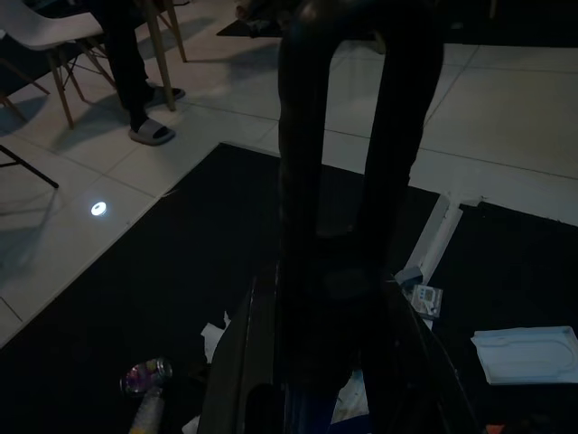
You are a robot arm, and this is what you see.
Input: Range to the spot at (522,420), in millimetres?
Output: 574
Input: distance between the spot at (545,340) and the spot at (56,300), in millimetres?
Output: 1182
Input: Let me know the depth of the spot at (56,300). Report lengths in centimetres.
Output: 100.9
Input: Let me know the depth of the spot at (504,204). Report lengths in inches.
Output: 36.0
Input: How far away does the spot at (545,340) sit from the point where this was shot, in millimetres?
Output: 671
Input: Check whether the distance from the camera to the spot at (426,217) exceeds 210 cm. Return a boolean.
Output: False
